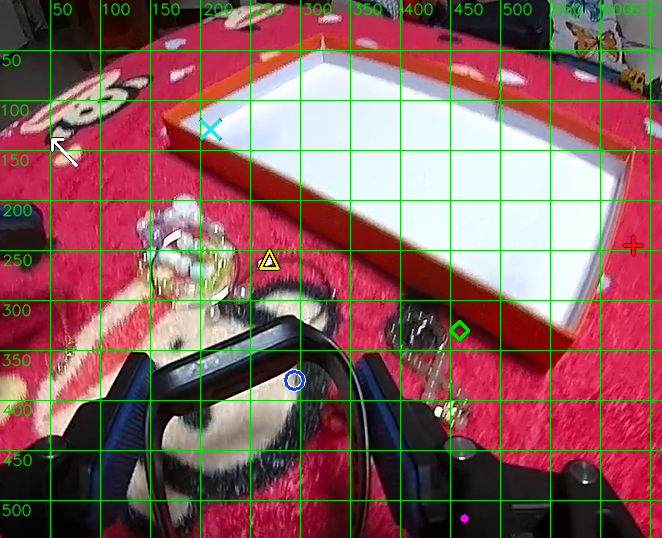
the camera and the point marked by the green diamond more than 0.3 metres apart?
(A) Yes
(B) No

(B) No

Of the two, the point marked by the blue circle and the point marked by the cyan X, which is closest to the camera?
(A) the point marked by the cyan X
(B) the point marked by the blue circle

(B) the point marked by the blue circle

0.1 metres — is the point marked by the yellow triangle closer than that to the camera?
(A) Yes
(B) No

(B) No

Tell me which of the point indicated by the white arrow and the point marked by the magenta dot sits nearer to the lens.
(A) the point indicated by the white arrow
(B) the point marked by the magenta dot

(B) the point marked by the magenta dot

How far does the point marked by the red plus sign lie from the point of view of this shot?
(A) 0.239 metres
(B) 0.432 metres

(A) 0.239 metres

